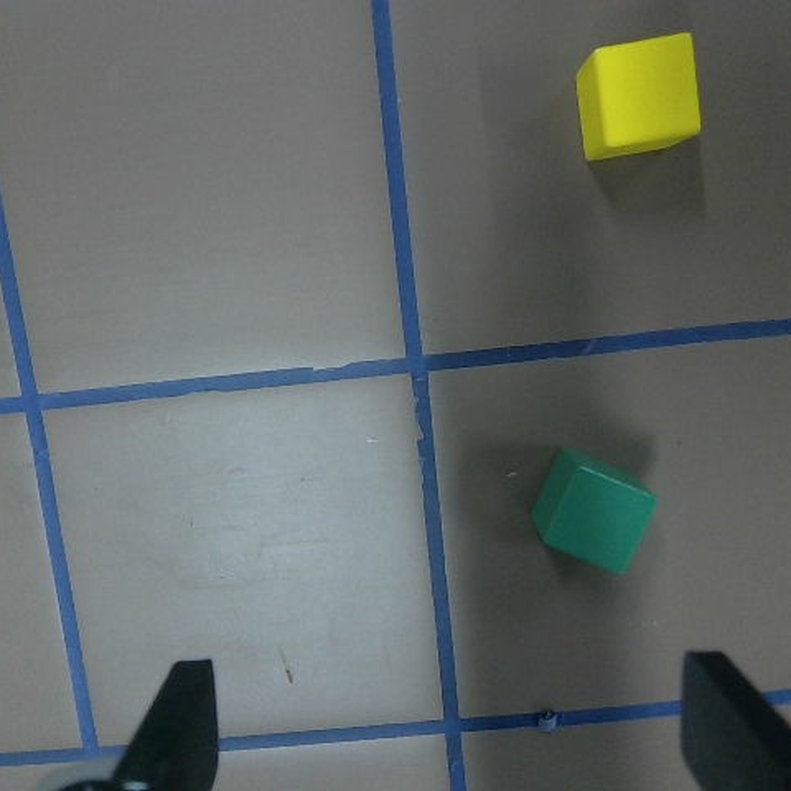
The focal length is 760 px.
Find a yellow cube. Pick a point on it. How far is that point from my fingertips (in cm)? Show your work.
Where the fingertips would meet: at (442, 672), depth ≈ 16.0 cm
Yellow cube: at (636, 89), depth ≈ 38.7 cm
Forward = object depth − fingertip depth = 38.7 − 16.0 = 22.7 cm
Right of the fingertips ≈ 11.6 cm
Down from the fingertips ≈ -21.4 cm
Straight-line distance = √(forward² + right² + down²) = √(22.7² + 11.6² + (-21.4)²) = 33.3 cm
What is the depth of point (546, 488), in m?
0.460
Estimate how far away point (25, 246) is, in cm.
45.6
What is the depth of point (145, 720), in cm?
12.2
